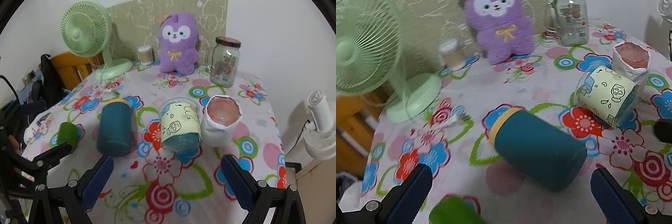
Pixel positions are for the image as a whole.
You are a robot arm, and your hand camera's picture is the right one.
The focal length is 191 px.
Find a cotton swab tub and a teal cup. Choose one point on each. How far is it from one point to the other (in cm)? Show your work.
Cotton swab tub: at (452, 53), depth: about 45.2 cm
Teal cup: at (536, 146), depth: about 19.8 cm
Gap across the image: about 25.2 cm
Depth gap = 45.2 - 19.8 = 25.4 cm
Distance = sqrt(gap across the image^2 + depth gap^2) = sqrt(25.2^2 + 25.4^2) = 35.8 cm
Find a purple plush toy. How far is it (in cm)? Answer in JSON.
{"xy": [499, 16], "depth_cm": 38.1}
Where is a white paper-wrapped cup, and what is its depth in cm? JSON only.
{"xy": [631, 61], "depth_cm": 23.1}
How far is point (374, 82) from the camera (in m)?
0.30
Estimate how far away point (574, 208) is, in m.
0.18
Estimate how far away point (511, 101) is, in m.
0.34
